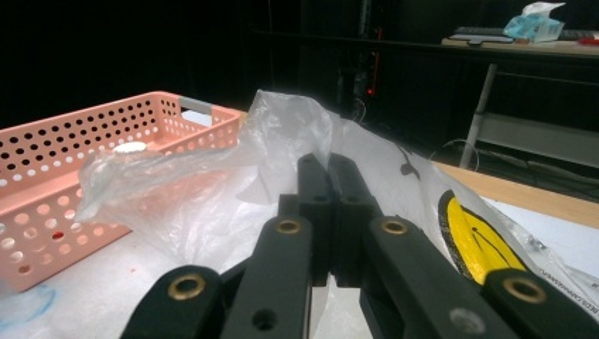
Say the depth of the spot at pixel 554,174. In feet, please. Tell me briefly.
5.3 ft or so.
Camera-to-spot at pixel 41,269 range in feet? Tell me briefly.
Roughly 0.9 ft from the viewpoint.
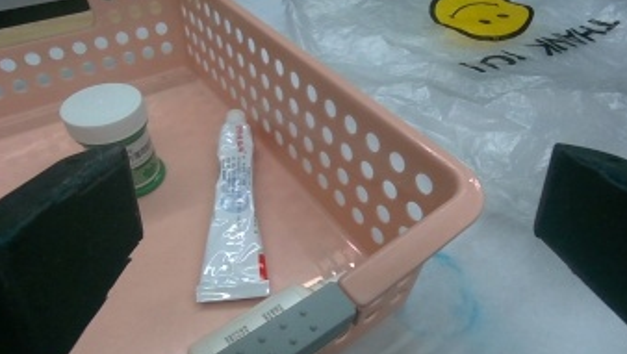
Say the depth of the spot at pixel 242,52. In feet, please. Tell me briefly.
0.8 ft or so.
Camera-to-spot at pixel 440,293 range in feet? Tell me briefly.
Roughly 0.6 ft from the viewpoint.
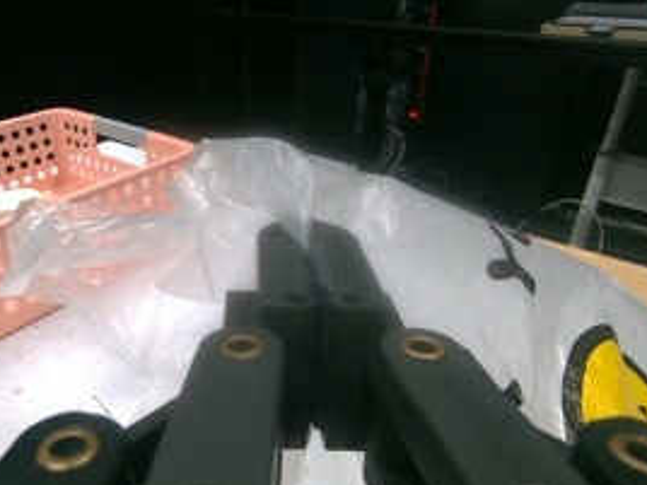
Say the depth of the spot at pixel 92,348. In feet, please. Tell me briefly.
1.0 ft or so.
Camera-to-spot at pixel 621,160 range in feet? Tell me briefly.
Roughly 5.0 ft from the viewpoint.
